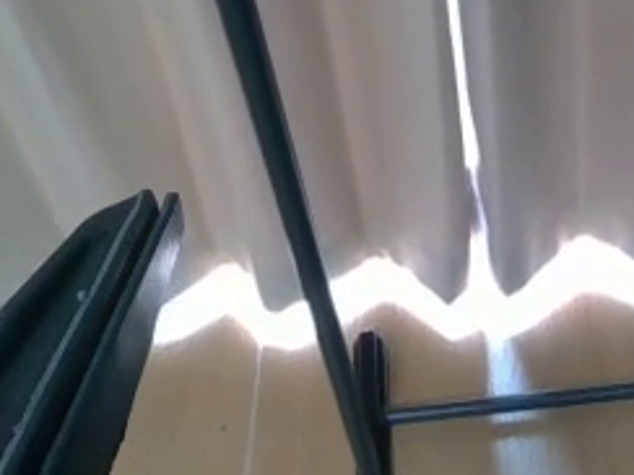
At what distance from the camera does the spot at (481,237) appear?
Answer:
979 mm.
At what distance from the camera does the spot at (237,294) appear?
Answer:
1072 mm.
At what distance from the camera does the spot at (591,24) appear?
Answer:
785 mm.
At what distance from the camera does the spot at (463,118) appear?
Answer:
857 mm.
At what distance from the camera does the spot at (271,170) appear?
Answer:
606 mm.
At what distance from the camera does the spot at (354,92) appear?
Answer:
838 mm.
